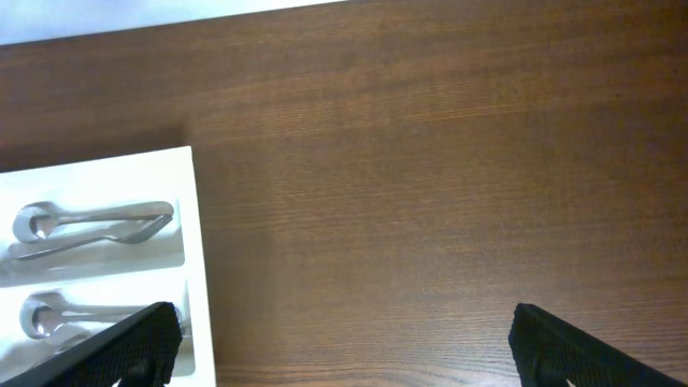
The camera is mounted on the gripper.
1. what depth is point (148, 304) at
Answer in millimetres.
Around 378 mm.
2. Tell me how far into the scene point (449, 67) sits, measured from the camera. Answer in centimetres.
Around 38.1 cm.
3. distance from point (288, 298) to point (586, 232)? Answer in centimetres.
Around 31.6 cm.
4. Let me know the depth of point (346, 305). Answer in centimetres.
Around 36.6 cm.
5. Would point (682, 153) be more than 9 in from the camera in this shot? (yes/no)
Yes.
